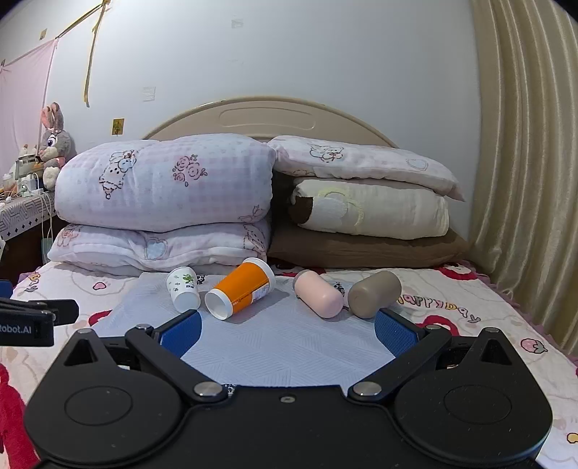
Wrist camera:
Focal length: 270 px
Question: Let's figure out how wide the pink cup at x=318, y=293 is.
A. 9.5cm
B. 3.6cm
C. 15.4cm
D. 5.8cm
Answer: D.

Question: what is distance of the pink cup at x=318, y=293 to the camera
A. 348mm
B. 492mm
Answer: B.

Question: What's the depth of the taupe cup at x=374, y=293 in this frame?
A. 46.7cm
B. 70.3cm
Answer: A.

